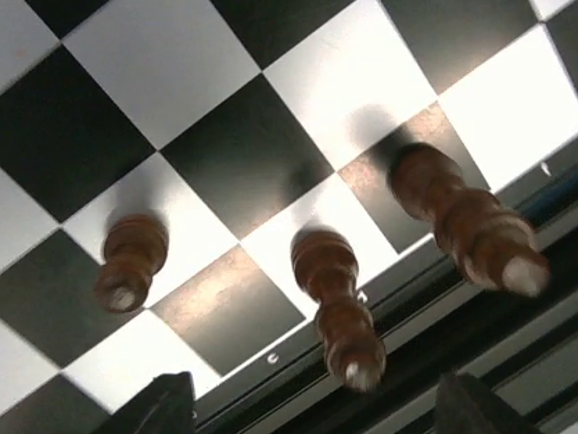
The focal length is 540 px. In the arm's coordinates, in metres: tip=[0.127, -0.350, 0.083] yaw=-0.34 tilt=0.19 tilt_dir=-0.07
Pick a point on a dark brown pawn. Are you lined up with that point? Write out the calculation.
Dark brown pawn: pixel (323, 258)
Going straight down, the gripper lands at: (279, 261)
Offset right in the picture ≈ 0.010 m
Offset up in the picture ≈ 0.004 m
Picture right, in the arm's axes = (cos(yaw), sin(yaw)) = (cos(-0.34), sin(-0.34)) = (0.943, -0.333)
Picture up, in the arm's axes = (-sin(yaw), cos(yaw)) = (0.333, 0.943)
Move = offset right × picture right + offset up × picture up = 0.010 × (0.943, -0.333) + 0.004 × (0.333, 0.943) = (0.011, 0.000) m
Goal = tip + move = (0.127, -0.350) + (0.011, 0.000) = (0.138, -0.350) m
Length of the move = √(0.011² + 0.000²) = 0.011 m
Lined up (within 0.02 m)? 0.011 < 0.02, so yes
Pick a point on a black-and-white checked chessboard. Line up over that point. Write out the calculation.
Black-and-white checked chessboard: pixel (209, 50)
Going straight down, the gripper lands at: (279, 261)
Offset right in the picture ≈ -0.014 m
Offset up in the picture ≈ 0.055 m
Picture right, in the arm's axes = (cos(yaw), sin(yaw)) = (cos(-0.34), sin(-0.34)) = (0.943, -0.333)
Picture up, in the arm's axes = (-sin(yaw), cos(yaw)) = (0.333, 0.943)
Move = offset right × picture right + offset up × picture up = -0.014 × (0.943, -0.333) + 0.055 × (0.333, 0.943) = (0.005, 0.057) m
Goal = tip + move = (0.127, -0.350) + (0.005, 0.057) = (0.132, -0.293) m
Length of the move = √(0.005² + 0.057²) = 0.057 m
Lined up before the move (within 0.02 m)? 0.057 ≥ 0.02, so no
